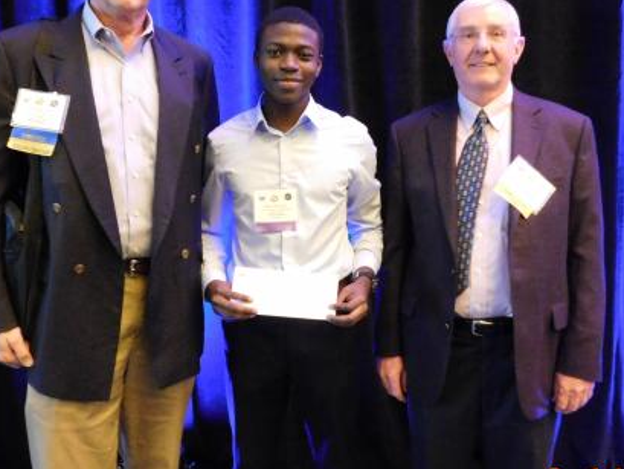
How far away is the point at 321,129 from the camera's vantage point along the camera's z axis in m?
1.85

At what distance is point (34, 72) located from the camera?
1.53 meters

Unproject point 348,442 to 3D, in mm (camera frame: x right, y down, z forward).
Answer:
(110, 629, 1969)

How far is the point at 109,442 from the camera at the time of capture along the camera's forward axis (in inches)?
69.5

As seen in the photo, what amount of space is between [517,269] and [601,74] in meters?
1.22

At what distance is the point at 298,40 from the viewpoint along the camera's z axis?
5.71 ft

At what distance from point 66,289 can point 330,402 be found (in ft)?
2.74

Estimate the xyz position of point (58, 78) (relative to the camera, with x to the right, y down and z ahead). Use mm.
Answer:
(-634, -389, 1538)

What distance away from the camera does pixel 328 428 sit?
1951mm

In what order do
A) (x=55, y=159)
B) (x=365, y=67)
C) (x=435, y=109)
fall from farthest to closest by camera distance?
(x=365, y=67) > (x=435, y=109) > (x=55, y=159)

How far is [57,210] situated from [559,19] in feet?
6.48

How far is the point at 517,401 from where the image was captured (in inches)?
68.7

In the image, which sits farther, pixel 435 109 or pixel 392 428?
pixel 392 428

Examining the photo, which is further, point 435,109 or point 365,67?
point 365,67

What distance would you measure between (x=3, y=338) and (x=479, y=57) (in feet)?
4.69

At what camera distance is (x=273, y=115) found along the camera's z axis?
184cm

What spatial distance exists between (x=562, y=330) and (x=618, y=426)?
1.17 meters

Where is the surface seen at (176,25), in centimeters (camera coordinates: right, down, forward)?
(-54, -83, 243)

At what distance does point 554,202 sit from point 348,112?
100 centimetres

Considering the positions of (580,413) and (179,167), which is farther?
(580,413)

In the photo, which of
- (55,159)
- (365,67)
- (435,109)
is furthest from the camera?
(365,67)

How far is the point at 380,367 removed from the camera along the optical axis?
194cm

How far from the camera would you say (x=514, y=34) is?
1.68m
